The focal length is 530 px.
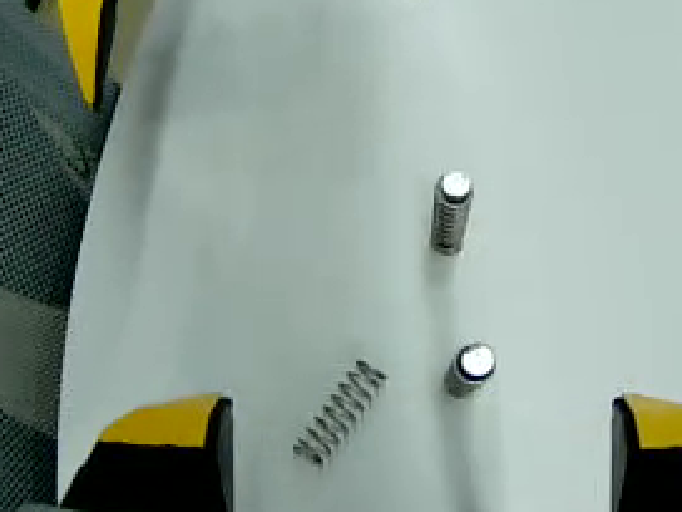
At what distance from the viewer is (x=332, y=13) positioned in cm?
32.7

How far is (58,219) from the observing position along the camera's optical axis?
319mm

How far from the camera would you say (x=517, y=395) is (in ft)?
0.748

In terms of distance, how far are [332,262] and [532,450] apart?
13.2 centimetres

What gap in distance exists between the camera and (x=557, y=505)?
206 mm

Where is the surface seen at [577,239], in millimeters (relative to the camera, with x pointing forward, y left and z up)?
(251, -120, 6)

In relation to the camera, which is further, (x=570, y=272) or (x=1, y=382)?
(x=1, y=382)

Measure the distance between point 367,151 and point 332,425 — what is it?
14.5cm

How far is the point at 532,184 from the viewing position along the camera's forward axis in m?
0.265

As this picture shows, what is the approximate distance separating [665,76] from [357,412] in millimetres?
277

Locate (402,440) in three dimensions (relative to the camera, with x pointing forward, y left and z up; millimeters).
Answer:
(228, -25, -84)

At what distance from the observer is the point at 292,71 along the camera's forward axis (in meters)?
0.312

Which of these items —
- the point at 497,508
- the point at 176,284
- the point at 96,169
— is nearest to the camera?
the point at 497,508

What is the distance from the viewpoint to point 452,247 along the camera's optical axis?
0.252 metres

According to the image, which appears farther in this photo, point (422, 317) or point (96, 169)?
point (96, 169)

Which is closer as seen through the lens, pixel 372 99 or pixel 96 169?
pixel 372 99

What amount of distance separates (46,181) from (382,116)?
22.4cm

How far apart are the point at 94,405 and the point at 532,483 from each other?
215mm

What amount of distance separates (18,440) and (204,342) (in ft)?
0.524

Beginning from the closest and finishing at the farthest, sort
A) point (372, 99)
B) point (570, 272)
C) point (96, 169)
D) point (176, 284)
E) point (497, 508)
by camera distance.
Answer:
point (497, 508) < point (570, 272) < point (176, 284) < point (372, 99) < point (96, 169)

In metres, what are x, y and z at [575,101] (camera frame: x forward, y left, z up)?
(0.280, -0.138, 0.089)

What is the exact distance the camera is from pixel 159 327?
0.261m

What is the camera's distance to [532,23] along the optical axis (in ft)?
1.004
